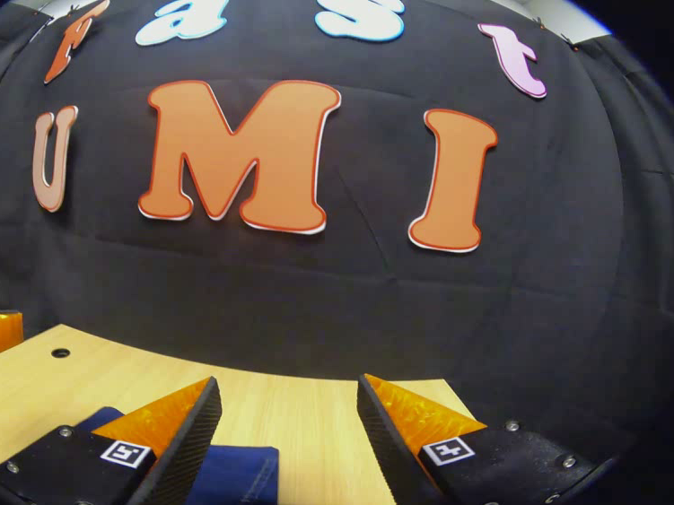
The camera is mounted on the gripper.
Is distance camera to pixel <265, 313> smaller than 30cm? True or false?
false
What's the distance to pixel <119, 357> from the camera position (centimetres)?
Measured from the camera, pixel <119, 357> is 55.1cm away.
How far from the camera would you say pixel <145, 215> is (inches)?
The distance from the camera to pixel <145, 215> is 19.9in.
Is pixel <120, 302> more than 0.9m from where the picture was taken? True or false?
false
